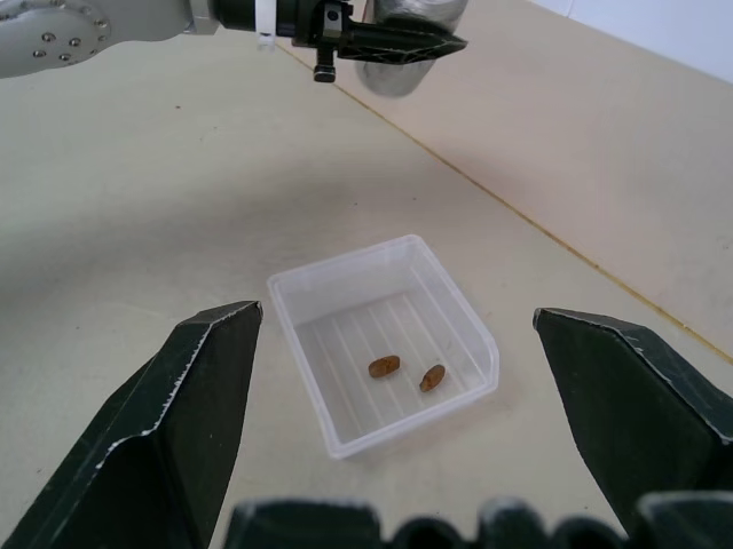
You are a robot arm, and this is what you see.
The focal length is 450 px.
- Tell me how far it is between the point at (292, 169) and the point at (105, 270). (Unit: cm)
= 16.3
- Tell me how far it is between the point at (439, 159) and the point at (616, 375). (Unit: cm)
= 35.5
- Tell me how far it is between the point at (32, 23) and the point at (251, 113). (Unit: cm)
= 21.8
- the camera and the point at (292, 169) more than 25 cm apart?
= yes
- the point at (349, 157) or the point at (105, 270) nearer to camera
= point at (105, 270)
